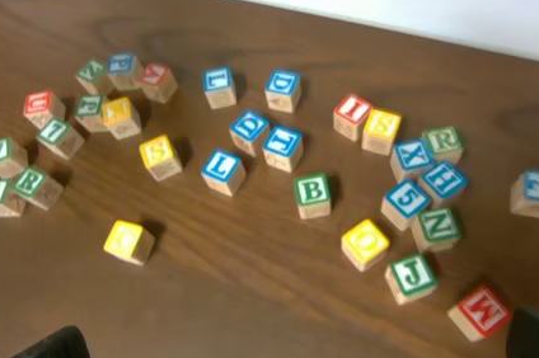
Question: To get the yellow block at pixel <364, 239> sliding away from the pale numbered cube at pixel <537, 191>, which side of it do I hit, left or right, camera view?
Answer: Right.

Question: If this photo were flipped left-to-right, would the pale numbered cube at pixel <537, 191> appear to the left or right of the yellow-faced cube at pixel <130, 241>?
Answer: Left.

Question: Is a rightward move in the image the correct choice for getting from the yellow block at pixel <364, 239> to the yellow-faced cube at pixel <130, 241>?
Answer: No.

